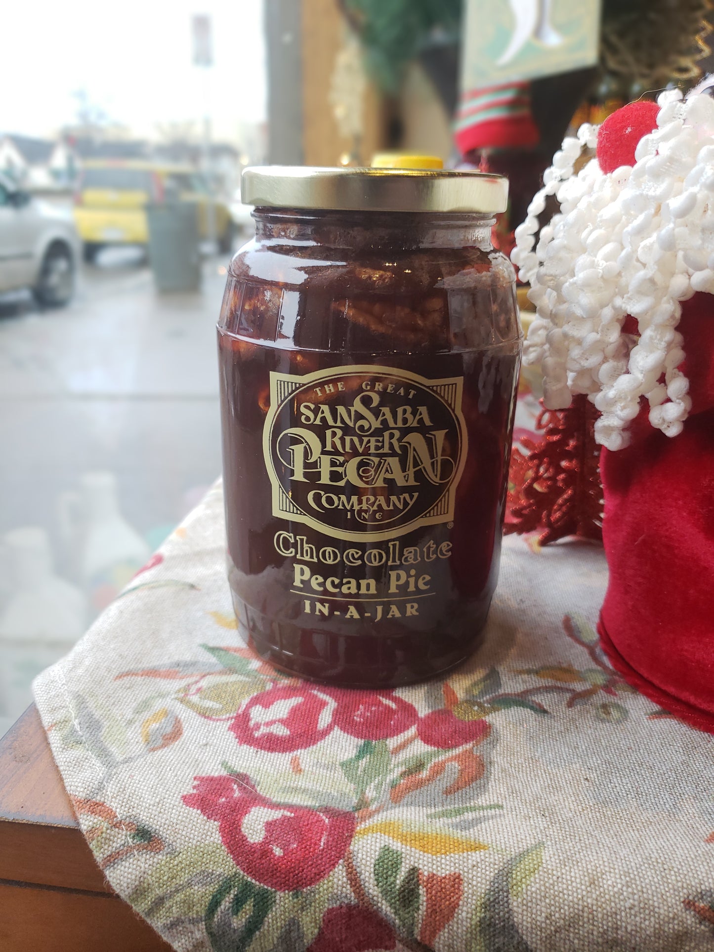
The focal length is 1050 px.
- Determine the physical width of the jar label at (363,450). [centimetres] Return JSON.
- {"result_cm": 6.3}
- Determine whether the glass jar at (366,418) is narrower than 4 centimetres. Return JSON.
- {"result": false}
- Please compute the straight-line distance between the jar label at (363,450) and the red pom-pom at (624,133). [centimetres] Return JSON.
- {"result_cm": 12.7}
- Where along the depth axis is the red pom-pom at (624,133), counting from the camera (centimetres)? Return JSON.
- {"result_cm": 32.6}
